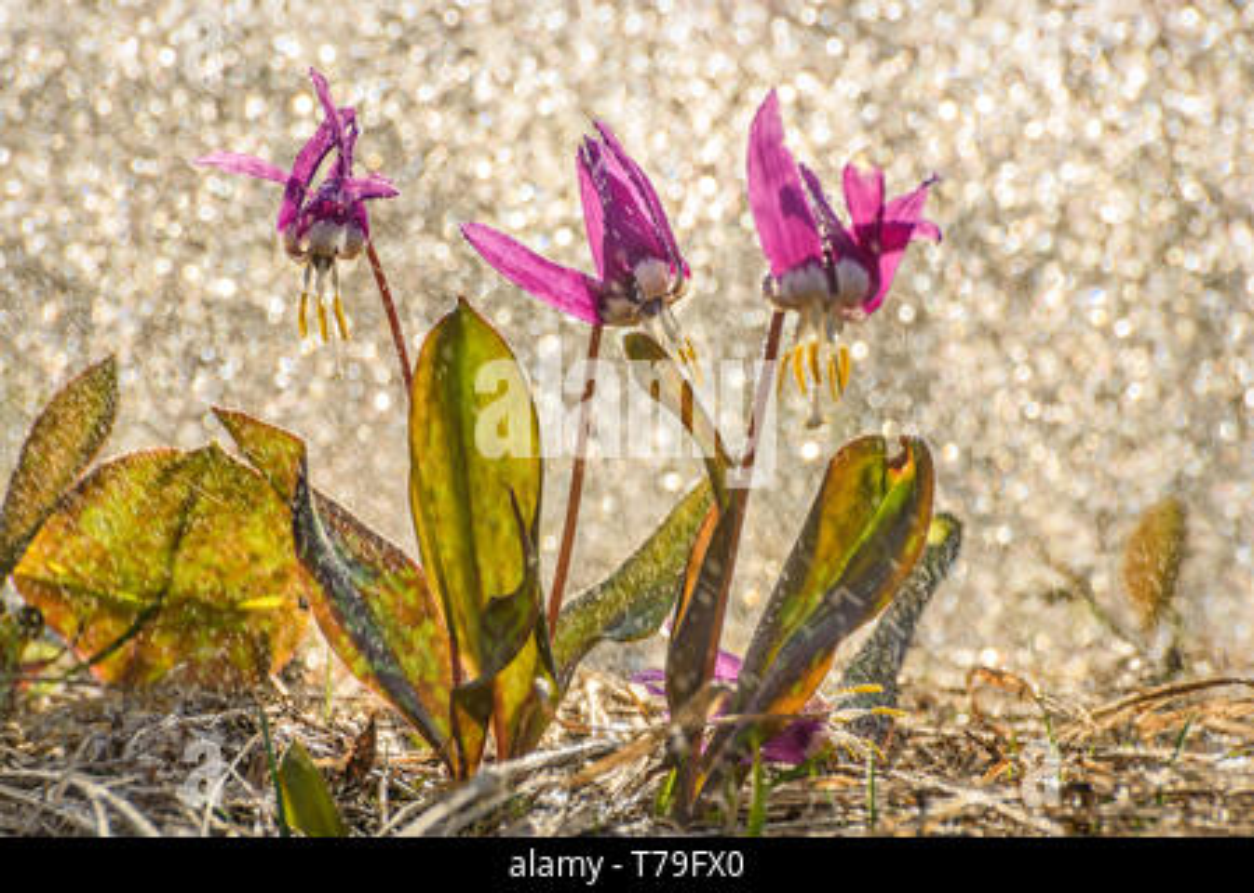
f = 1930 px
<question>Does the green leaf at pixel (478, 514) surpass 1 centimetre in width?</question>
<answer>Yes</answer>
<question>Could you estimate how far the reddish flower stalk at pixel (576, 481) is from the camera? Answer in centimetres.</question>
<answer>Approx. 39.6 centimetres</answer>
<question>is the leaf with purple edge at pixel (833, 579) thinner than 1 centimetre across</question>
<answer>No</answer>
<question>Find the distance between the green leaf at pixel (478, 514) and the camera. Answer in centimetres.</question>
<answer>Approx. 39.6 centimetres</answer>
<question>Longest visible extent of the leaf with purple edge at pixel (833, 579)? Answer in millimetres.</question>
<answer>Approx. 79 millimetres</answer>
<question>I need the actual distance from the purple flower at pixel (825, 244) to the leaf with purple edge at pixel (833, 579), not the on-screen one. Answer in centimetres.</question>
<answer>Approx. 7.2 centimetres</answer>
